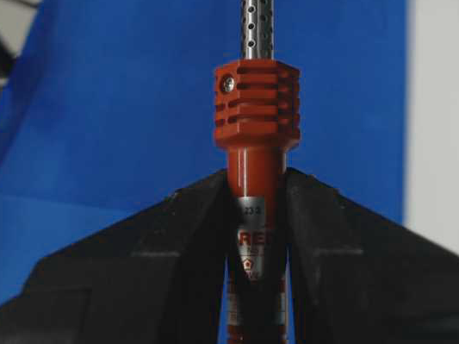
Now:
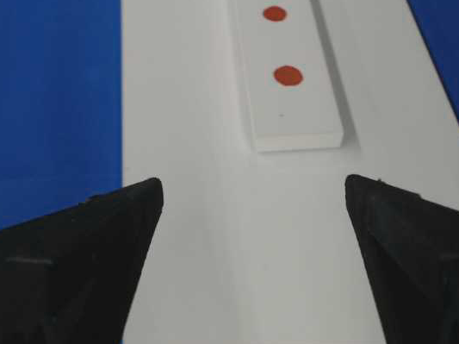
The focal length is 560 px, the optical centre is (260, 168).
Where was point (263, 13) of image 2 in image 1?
out of view
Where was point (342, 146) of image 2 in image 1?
out of view
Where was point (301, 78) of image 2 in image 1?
out of view
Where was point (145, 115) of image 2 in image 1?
[430, 189]
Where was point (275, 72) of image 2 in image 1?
out of view
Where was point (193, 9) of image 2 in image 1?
out of view
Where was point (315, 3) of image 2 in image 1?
out of view
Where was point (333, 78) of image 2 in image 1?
out of view
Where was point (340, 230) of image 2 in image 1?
out of view
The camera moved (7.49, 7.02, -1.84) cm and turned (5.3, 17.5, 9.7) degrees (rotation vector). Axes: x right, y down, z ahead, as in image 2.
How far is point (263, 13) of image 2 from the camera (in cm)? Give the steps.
In image 1: out of view, so can't triangulate
Depth by eye ≈ 40.0 cm
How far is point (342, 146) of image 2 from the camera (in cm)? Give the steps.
In image 1: out of view, so can't triangulate
Depth by eye ≈ 35.7 cm
